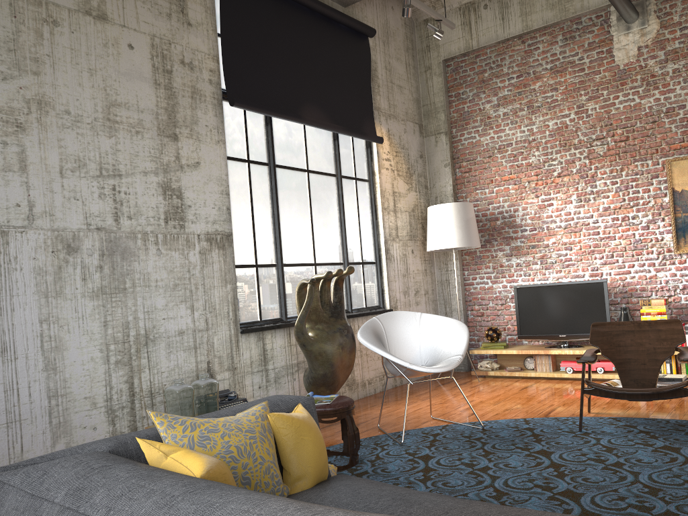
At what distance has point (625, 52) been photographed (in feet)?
22.7

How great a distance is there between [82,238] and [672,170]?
6132 mm

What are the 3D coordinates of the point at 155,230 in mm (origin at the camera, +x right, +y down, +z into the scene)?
(-1537, -379, 4858)

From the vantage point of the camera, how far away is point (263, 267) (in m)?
5.94

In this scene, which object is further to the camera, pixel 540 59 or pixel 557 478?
pixel 540 59

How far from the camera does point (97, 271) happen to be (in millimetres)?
4433

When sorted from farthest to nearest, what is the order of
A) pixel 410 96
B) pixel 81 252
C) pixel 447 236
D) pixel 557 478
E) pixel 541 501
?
pixel 410 96, pixel 447 236, pixel 81 252, pixel 557 478, pixel 541 501

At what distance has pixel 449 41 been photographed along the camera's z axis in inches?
324

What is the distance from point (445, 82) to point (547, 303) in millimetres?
3399

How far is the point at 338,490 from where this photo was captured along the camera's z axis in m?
2.01

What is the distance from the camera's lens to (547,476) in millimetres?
3737

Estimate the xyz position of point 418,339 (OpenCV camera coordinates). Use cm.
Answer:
(68, 57, 545)

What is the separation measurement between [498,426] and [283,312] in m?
2.37

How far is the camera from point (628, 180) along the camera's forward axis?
22.9ft

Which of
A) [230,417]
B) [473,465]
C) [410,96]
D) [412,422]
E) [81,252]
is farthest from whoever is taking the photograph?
[410,96]

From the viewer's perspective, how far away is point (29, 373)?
399 centimetres

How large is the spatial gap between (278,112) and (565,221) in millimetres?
3862

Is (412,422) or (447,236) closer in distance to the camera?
(412,422)

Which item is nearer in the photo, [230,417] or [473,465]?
[230,417]

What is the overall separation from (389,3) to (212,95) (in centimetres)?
376

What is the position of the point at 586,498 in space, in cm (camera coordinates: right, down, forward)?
(135, 123, 332)

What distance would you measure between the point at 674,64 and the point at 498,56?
214 cm

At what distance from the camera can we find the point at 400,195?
25.8 ft
